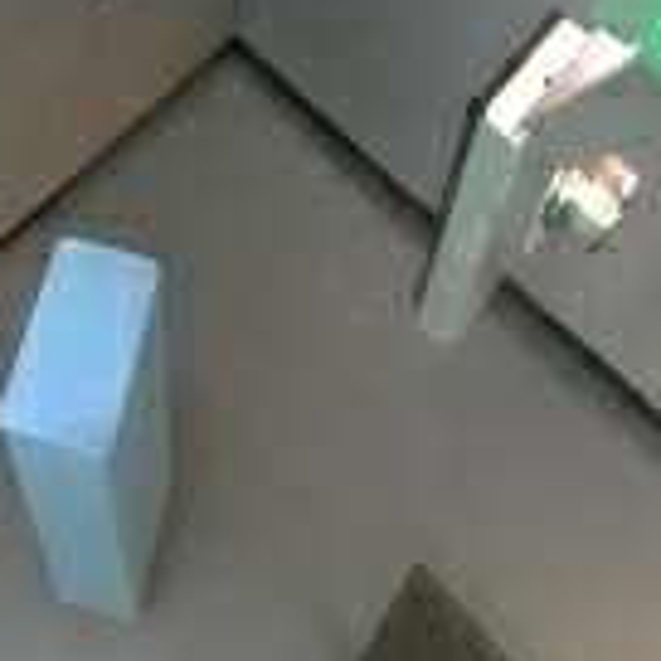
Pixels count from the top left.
### Tell me the distance from the viewpoint to the spot at pixel [187, 298].
33.6 centimetres.

### Give me the depth of the spot at pixel [366, 585].
29.4 centimetres.

### From where this photo was taken, how far away is the spot at pixel [396, 230]?
36.7 centimetres.

